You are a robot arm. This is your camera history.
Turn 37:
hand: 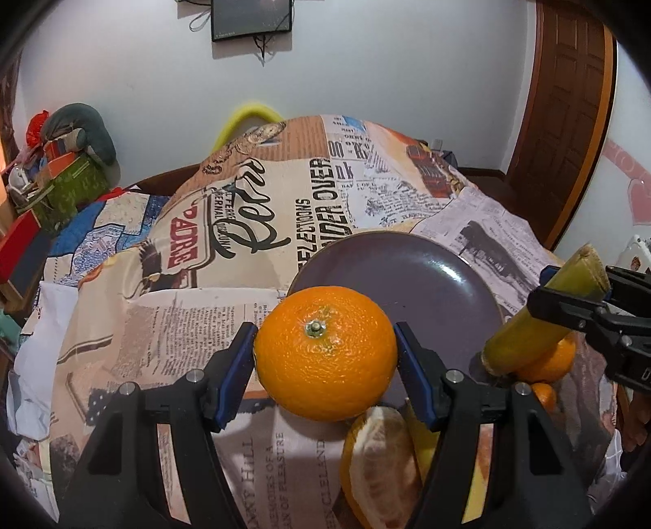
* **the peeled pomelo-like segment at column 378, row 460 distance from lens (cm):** 10.6
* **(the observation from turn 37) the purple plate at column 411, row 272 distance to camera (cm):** 23.3
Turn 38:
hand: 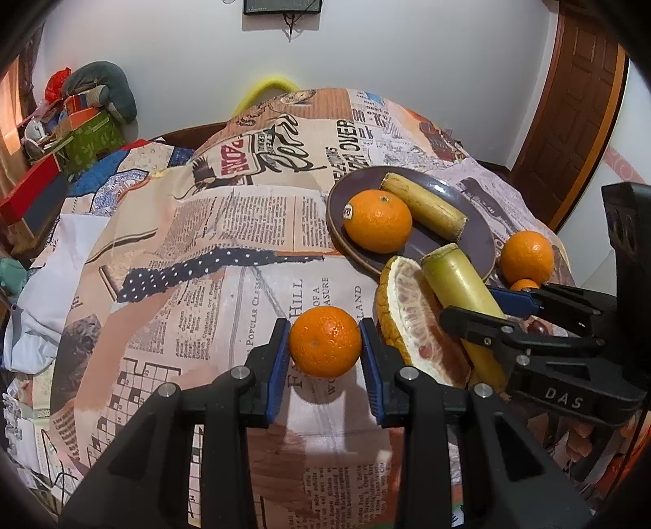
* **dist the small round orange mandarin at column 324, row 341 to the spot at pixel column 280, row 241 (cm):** 14.4
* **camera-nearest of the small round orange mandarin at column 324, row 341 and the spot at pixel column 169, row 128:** small round orange mandarin at column 324, row 341
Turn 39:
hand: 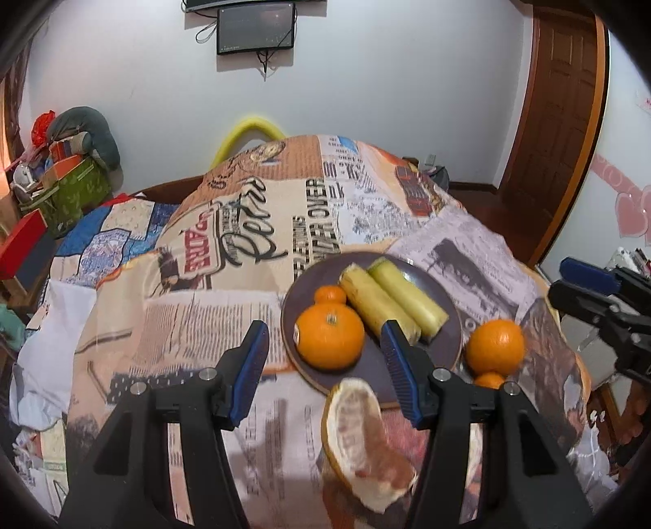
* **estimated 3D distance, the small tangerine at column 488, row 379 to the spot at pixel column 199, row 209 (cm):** 58.3
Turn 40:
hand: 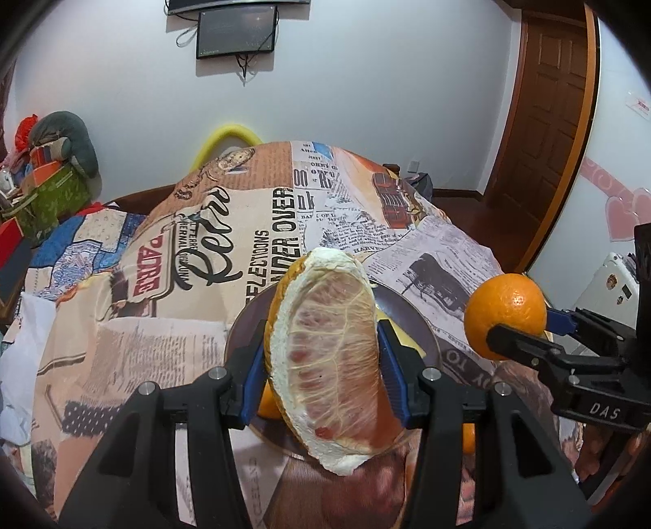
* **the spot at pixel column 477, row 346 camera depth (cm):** 14.0
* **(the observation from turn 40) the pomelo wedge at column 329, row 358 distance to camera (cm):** 9.9
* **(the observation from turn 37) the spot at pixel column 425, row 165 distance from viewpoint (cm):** 48.3
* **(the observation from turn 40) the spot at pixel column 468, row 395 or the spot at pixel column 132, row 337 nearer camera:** spot at pixel column 468, row 395
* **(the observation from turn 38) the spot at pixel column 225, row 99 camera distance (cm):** 114.1
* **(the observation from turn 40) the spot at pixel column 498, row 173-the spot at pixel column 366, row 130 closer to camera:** spot at pixel column 366, row 130
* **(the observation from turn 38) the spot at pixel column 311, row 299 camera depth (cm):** 18.3
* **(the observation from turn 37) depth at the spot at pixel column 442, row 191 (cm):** 39.4
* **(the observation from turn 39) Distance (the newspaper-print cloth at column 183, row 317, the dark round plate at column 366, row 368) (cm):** 19.9
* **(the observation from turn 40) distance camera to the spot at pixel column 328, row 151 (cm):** 61.9
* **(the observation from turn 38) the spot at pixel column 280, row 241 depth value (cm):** 22.7
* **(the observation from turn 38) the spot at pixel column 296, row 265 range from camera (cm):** 20.1
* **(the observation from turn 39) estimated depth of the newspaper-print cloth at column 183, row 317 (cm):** 23.7
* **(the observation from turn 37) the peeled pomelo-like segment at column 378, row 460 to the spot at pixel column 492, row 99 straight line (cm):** 223.1
